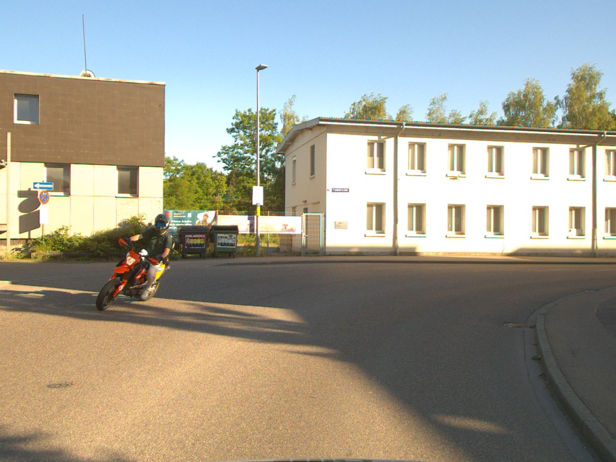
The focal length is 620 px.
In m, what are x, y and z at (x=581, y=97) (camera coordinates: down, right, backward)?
(-14.31, 30.86, -70.90)

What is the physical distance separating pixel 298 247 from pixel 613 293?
23106 mm

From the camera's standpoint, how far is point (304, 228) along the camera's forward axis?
30.9 metres

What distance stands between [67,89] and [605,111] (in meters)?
62.3

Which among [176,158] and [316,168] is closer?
[316,168]

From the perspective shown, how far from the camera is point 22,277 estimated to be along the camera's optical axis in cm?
1553

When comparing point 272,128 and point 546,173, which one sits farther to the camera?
point 272,128

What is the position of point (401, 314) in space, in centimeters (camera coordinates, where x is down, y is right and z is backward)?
(150, 177, -1178)

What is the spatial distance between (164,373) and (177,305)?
5.39 metres

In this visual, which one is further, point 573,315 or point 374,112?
point 374,112

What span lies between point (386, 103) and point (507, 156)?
3270 centimetres

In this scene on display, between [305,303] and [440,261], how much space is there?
57.7ft

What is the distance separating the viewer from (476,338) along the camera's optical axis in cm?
955

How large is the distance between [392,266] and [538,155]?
1300 centimetres

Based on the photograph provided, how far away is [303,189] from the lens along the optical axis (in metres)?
36.6

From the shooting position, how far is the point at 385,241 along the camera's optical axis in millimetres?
31906

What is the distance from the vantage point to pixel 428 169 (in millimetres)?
32478

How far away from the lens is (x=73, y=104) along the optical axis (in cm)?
2705

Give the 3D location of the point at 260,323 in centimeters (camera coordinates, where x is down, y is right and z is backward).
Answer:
(142, -77, -999)

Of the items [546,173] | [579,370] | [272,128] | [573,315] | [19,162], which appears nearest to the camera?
[579,370]

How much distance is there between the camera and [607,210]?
3514 centimetres

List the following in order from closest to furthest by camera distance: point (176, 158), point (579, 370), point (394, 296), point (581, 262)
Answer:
point (579, 370) < point (394, 296) < point (581, 262) < point (176, 158)

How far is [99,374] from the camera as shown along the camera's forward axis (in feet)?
20.8
